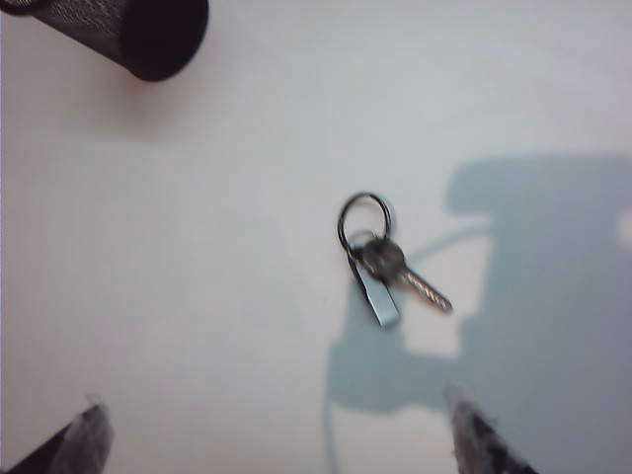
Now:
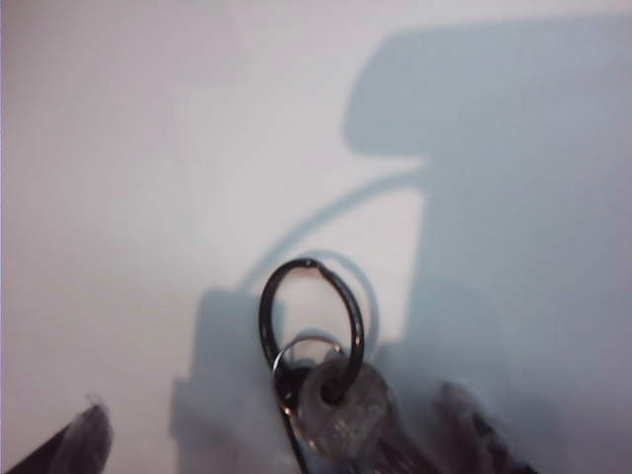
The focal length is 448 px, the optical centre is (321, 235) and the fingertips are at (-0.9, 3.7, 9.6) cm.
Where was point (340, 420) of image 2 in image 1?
[381, 259]
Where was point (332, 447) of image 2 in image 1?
[378, 270]
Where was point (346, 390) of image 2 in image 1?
[382, 248]
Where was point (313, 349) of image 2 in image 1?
[363, 239]
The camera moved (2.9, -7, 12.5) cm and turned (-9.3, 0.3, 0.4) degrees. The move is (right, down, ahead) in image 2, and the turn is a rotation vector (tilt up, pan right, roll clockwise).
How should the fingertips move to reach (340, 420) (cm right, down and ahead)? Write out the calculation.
Same point in image 1: (381, 259)
Lens distortion: small
Without the rotation = (381, 259) rotated by (9.3, -0.3, -0.4) degrees = (379, 186)
Shift in y = 186 - 420 = -234 px
Pixels from centre = 186 - 235 = -49 px
Depth = (focal length × move down - pixels from centre × move ahead) / shift = (448 × (-7) - (-49) × 12.5) / (-234) = (-3136 - (-612.5)) / (-234) = -2523.5 / (-234) = 10.8 cm
Right of the camera = (x - centre x) × depth / focal length = (340 - 321) × 10.8 / 448 = 0.5 cm
Down from the camera = (y - centre y) × depth / focal length = (420 - 235) × 10.8 / 448 = 4.5 cm
From the fingertips = (right, down, depth) - fingertips = (0.5, 4.5, 10.8) - (-0.9, 3.7, 9.6) = (1.4, 0.8, 1.2) cm
Between the fingers? maybe
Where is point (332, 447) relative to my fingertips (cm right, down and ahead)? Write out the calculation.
Same point in image 1: (378, 270)
Lens distortion: small
Without the rotation = (378, 270) rotated by (9.3, -0.3, -0.4) degrees = (376, 197)
Shift in y = 197 - 447 = -250 px
Pixels from centre = 197 - 235 = -38 px
Depth = (focal length × move down - pixels from centre × move ahead) / shift = (448 × (-7) - (-38) × 12.5) / (-250) = (-3136 - (-475)) / (-250) = -2661 / (-250) = 10.6 cm
Right of the camera = (x - centre x) × depth / focal length = (332 - 321) × 10.6 / 448 = 0.3 cm
Down from the camera = (y - centre y) × depth / focal length = (447 - 235) × 10.6 / 448 = 5.0 cm
From the fingertips = (right, down, depth) - fingertips = (0.3, 5.0, 10.6) - (-0.9, 3.7, 9.6) = (1.2, 1.3, 1.0) cm
Between the fingers? maybe
